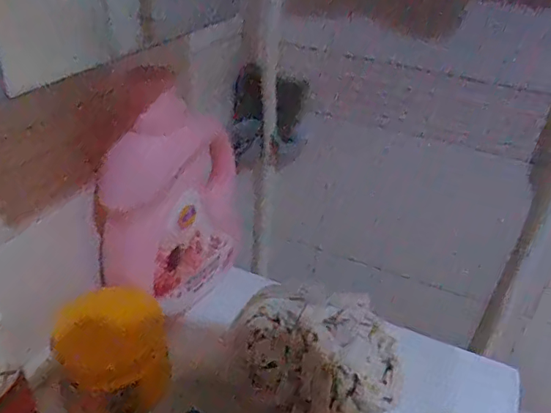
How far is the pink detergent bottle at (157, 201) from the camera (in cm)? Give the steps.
Opposite edges: (170, 88), (182, 313)
True size ≈ 23.7 cm
Size in the image = √((182 − 170)² + (313 − 88)²) = 225 px
Focal length ≈ 480 px
Depth = focal length × true size / size in the image = 480 × 23.7 / 225 = 50.6 cm
